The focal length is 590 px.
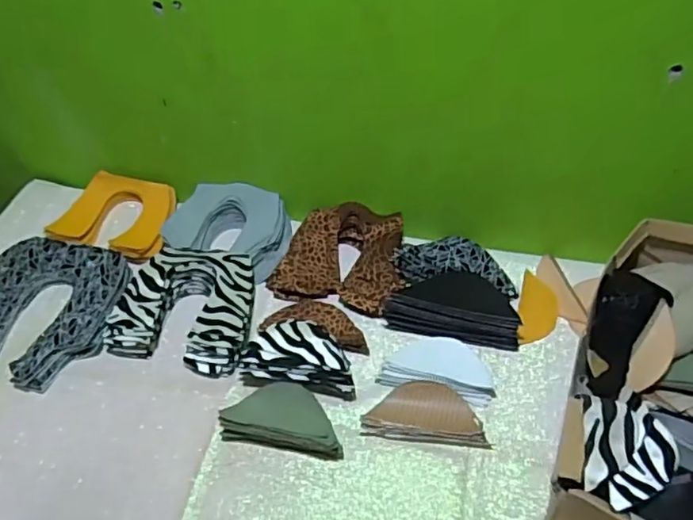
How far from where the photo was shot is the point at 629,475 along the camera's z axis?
1.502 feet

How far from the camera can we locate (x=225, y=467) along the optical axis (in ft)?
1.930

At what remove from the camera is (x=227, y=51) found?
24.74 inches

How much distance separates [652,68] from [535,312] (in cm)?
27.7

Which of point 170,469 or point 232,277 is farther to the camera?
point 232,277

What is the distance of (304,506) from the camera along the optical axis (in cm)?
56.1

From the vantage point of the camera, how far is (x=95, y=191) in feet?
2.685

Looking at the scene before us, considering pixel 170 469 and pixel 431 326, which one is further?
pixel 431 326

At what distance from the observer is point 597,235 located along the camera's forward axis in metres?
0.691

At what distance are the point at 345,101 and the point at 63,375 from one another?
447mm

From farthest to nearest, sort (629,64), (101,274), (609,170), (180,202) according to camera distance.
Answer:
1. (180,202)
2. (101,274)
3. (609,170)
4. (629,64)

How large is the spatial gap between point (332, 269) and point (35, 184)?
1.553 ft

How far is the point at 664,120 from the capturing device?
23.29 inches

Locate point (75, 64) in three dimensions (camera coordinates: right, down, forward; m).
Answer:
(-0.318, -0.229, 0.694)

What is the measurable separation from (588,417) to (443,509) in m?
0.164

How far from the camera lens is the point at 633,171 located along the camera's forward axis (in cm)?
63.6

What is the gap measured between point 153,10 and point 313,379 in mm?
415

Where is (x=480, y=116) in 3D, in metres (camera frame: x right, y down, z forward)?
(0.154, -0.164, 0.677)

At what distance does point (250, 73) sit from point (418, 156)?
8.58 inches

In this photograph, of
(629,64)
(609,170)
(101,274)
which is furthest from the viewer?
(101,274)

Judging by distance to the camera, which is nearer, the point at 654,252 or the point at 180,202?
the point at 654,252

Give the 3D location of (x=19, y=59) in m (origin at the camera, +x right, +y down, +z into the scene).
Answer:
(-0.392, -0.241, 0.710)

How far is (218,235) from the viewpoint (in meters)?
0.780
